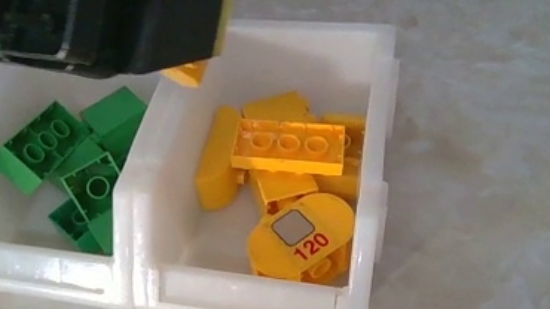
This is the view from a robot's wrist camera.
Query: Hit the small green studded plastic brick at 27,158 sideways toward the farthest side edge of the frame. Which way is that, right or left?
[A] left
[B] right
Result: B
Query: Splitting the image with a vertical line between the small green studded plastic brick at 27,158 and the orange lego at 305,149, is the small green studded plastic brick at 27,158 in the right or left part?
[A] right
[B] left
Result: B
